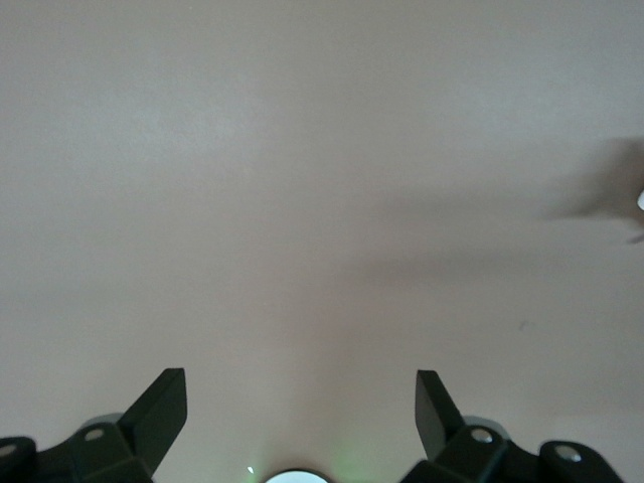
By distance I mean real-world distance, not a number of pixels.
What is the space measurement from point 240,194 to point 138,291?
22.0cm

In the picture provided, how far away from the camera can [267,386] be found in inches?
24.97

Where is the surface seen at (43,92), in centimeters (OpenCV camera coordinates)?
(-38.5, -21.1, 52.9)

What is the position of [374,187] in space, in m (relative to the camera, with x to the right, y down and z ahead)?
(0.072, -0.085, 0.569)

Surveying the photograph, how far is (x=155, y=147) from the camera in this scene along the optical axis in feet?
1.80

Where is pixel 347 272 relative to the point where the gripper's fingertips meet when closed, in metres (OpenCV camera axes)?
(0.045, -0.022, 0.432)

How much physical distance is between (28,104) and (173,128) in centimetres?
19.8

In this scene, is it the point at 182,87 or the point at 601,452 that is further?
the point at 601,452

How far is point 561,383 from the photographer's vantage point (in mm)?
646

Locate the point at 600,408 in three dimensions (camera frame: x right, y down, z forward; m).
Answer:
(0.467, 0.276, 0.657)

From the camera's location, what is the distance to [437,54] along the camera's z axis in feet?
1.74

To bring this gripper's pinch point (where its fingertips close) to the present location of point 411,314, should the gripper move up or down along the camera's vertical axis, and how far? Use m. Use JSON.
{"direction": "down", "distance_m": 0.046}

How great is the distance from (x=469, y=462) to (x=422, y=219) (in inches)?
19.95

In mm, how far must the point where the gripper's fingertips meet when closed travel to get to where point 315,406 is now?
521

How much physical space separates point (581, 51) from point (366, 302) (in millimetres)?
465

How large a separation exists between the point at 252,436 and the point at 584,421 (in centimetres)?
56.7

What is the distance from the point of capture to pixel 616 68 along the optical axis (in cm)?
54.1

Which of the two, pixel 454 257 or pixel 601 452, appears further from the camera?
pixel 601 452

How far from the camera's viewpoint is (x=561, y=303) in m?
0.61

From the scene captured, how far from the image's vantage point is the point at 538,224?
0.59m

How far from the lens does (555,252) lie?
1.959ft

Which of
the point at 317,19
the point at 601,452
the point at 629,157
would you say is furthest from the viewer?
the point at 601,452

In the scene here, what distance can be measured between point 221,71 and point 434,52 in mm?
292

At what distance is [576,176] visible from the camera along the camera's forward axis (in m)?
0.57

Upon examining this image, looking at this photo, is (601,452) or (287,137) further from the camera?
(601,452)

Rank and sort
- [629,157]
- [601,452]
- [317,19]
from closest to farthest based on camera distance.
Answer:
[317,19] → [629,157] → [601,452]

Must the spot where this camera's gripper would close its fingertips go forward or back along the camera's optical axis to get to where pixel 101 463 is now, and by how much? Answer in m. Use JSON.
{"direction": "back", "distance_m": 0.068}
